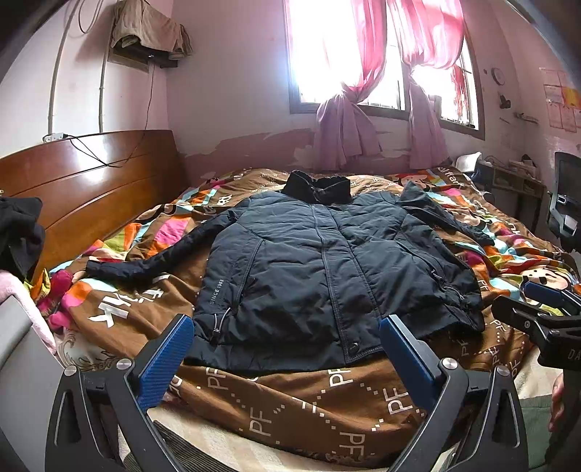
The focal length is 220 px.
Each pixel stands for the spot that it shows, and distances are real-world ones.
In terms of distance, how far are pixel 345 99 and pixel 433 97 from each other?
30.89 inches

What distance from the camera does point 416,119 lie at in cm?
123.6

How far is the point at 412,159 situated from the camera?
1.368 m

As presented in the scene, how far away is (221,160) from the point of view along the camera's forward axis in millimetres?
1544

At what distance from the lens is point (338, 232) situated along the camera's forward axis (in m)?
0.528

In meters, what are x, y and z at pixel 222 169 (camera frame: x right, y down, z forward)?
(-0.489, -0.629, 1.576)

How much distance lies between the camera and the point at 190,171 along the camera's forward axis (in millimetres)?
1581

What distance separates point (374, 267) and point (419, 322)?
126 millimetres

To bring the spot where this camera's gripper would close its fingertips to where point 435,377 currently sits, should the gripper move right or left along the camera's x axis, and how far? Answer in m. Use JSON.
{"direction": "right", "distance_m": 0.052}

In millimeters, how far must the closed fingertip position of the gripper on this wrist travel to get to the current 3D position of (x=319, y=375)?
149

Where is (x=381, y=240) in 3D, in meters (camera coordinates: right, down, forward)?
(0.200, -0.025, 0.448)

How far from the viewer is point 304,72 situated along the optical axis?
4.025 ft

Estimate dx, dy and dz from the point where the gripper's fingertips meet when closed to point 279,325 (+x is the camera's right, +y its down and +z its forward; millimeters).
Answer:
(-9, 61, 153)

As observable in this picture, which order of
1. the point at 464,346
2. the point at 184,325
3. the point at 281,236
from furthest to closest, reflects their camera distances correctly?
the point at 281,236 → the point at 464,346 → the point at 184,325

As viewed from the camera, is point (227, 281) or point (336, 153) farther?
point (336, 153)

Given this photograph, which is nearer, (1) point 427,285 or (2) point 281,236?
(1) point 427,285

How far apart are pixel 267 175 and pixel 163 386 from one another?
47.78 inches

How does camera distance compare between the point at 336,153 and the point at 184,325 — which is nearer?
the point at 184,325

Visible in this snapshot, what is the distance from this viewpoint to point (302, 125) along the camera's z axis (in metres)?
1.412

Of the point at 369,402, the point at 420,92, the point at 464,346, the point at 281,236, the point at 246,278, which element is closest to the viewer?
the point at 369,402

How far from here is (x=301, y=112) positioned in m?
1.368

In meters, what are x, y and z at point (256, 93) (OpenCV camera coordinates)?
(-0.218, -1.145, 1.310)

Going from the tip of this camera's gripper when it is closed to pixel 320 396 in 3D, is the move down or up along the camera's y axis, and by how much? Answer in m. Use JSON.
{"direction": "down", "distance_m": 0.123}

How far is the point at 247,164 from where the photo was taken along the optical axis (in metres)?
1.554

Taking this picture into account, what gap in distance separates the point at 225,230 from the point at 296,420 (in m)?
0.439

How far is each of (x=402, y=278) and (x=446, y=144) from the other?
5.791 feet

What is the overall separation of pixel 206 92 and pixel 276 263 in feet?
5.354
